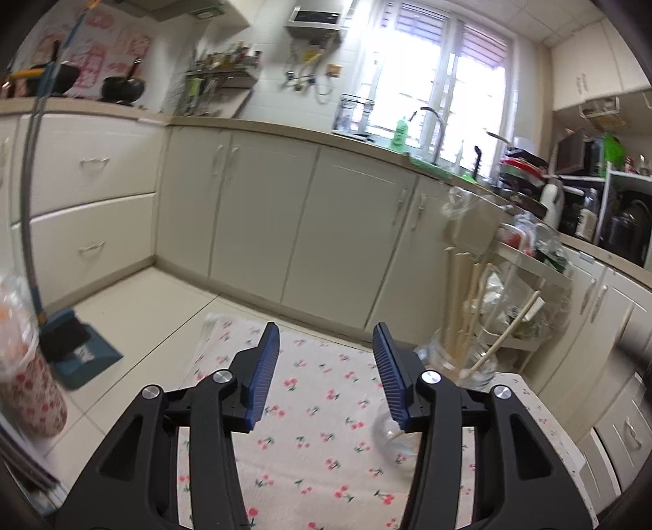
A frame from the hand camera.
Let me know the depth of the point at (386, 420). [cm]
The depth is 22.1 centimeters.
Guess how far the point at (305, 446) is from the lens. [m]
Roughly 0.177 meters.
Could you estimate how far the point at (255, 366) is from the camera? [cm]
It's about 8.5 centimeters away.
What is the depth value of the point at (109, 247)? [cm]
Roughly 78.2 centimeters.
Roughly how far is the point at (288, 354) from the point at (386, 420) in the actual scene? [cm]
I'd say 13.8 centimeters.
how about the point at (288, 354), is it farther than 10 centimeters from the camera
Yes
